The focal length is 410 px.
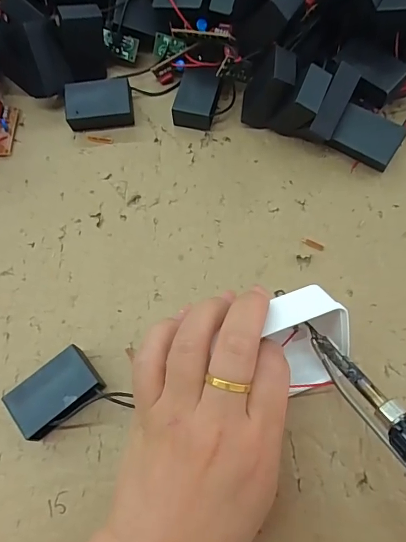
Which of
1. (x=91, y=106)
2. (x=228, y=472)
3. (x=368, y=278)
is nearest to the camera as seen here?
(x=228, y=472)

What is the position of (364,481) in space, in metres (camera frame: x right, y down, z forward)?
(0.088, 0.115, 0.223)

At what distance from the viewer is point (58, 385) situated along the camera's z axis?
0.228 m

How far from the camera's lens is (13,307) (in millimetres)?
263

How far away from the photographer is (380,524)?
21.5 centimetres

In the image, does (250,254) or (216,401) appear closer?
(216,401)

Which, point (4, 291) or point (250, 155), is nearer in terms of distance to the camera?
point (4, 291)

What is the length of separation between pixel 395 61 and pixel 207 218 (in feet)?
0.580

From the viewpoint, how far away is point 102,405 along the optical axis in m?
0.240

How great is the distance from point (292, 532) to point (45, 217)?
0.805 feet

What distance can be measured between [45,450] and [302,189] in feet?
0.763

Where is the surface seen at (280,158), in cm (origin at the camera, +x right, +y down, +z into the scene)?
(5.7, -8.2, 30.1)

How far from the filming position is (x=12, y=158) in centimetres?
30.4

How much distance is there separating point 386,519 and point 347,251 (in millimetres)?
154

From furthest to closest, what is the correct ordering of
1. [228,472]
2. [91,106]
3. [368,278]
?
[91,106] → [368,278] → [228,472]

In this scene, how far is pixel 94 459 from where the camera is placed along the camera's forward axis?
229 mm

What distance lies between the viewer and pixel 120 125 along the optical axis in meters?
0.314

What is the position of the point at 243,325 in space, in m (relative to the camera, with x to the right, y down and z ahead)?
(0.018, 0.024, 0.176)

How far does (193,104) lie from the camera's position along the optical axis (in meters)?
0.300

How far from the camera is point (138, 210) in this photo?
0.943 feet

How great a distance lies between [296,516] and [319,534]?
0.046 feet

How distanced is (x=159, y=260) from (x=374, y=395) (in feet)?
0.495
